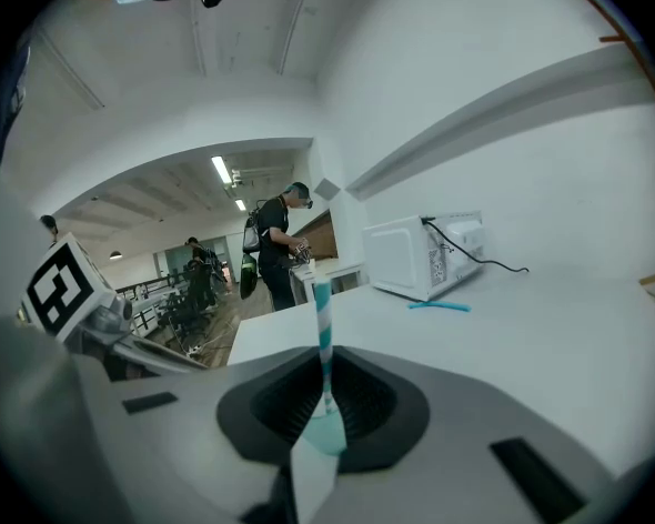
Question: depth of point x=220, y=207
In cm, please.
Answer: 464.9 cm from the camera.

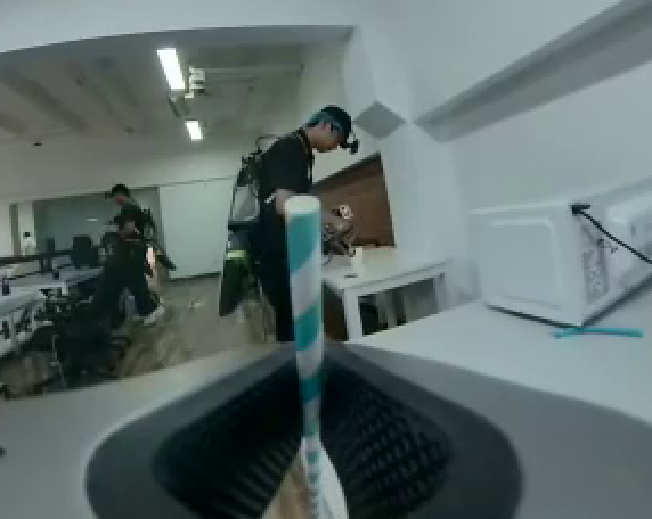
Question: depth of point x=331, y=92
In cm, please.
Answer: 282.9 cm from the camera.

